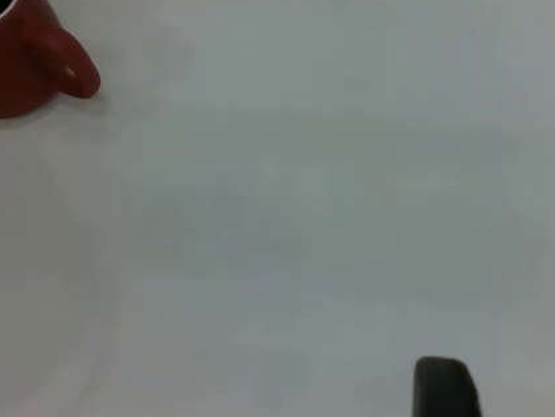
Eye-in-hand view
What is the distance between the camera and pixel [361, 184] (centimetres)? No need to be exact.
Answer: 54 centimetres.
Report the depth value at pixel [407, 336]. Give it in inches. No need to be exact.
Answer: 19 inches.
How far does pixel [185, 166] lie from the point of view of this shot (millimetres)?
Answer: 553 millimetres.
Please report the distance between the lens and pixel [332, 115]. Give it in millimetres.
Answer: 570 millimetres.
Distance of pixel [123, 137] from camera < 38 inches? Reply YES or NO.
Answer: YES.
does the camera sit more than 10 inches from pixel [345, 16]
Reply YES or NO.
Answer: YES.
